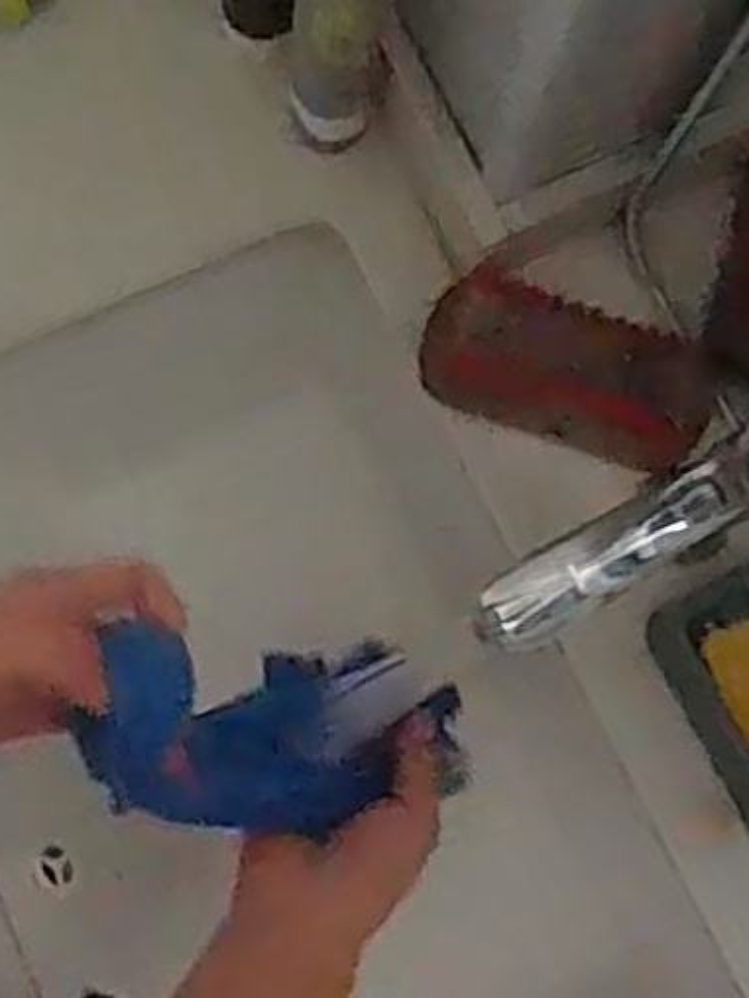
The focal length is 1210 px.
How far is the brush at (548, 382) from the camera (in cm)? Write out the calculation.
Edge pixels: (427, 322), (707, 424)
Actual size parallel to the image plane ≈ 13.8 cm
Size in pixels = √((707 − 427)² + (424 − 322)²) = 298 px
Depth = focal length × actual size ÷ size in pixels = 1210 × 13.8 ÷ 298 = 56.0 cm
